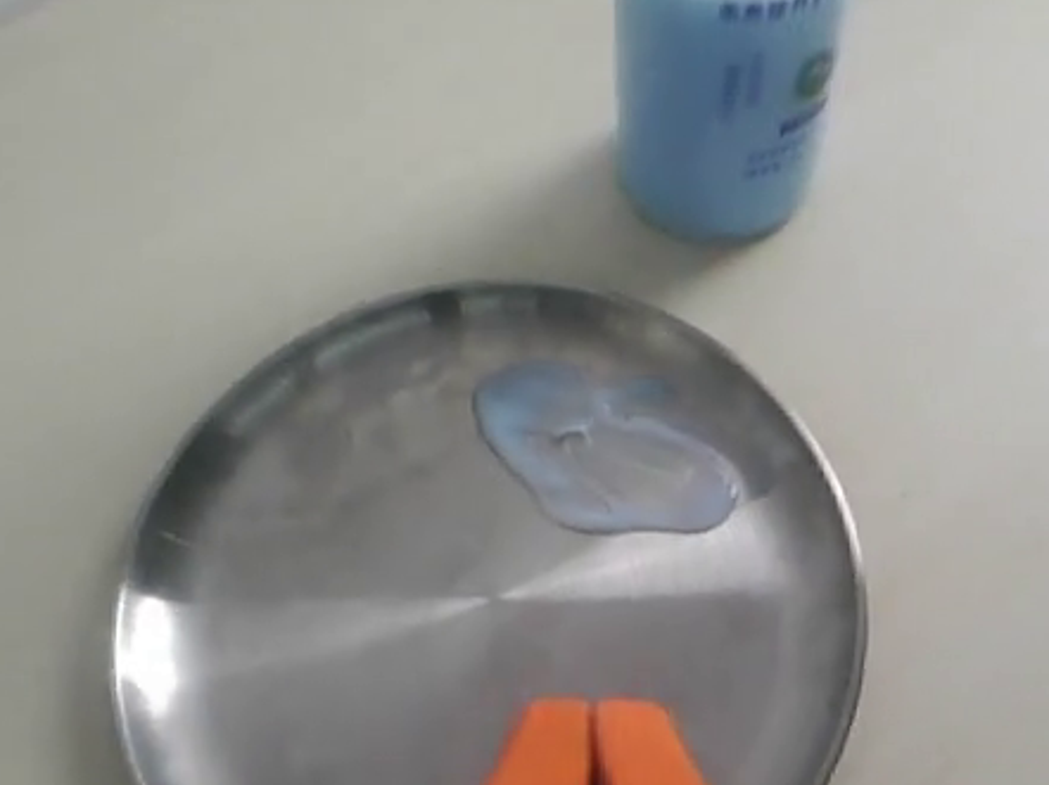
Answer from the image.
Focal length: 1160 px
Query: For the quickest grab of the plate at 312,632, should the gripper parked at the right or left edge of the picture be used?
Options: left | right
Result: left
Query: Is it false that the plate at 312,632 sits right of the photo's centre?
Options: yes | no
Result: yes
